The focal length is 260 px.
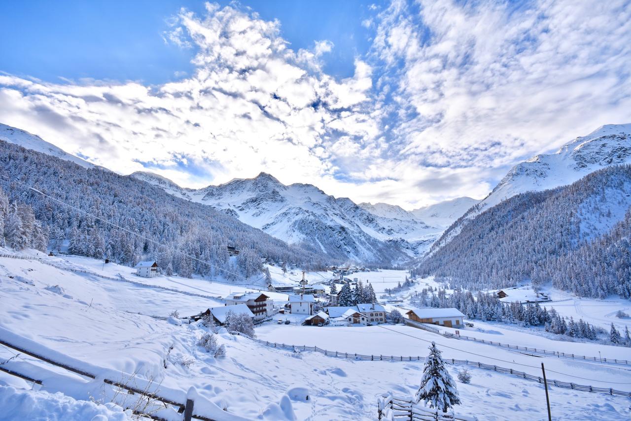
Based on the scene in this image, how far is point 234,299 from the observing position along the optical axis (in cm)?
5478

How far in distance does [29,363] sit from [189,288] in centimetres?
6579

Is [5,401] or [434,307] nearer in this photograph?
[5,401]

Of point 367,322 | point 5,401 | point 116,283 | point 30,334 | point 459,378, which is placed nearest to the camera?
point 5,401

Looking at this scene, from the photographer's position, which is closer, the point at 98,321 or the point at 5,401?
the point at 5,401

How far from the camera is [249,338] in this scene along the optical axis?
85.5 ft

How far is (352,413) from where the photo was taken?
39.1 ft

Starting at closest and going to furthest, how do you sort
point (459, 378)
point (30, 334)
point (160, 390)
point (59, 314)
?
1. point (160, 390)
2. point (30, 334)
3. point (59, 314)
4. point (459, 378)

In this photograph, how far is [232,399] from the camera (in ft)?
33.2

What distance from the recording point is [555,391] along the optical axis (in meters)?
22.0

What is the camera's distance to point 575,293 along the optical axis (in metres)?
74.9

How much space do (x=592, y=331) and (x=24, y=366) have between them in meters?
73.1

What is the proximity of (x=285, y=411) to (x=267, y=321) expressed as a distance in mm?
47577

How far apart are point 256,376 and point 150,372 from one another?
697cm

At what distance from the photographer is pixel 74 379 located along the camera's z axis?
526 centimetres

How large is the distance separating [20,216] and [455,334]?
87376 mm

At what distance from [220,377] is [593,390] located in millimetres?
30565

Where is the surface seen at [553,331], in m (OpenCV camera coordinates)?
(47.58, 24.16, 52.88)

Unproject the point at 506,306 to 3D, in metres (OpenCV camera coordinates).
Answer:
(48.16, 24.17, 66.81)

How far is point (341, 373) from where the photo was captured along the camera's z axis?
19219mm

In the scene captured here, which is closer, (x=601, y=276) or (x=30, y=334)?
(x=30, y=334)

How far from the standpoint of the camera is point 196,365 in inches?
504

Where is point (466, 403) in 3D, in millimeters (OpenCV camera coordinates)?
(9798, 12531, 17141)
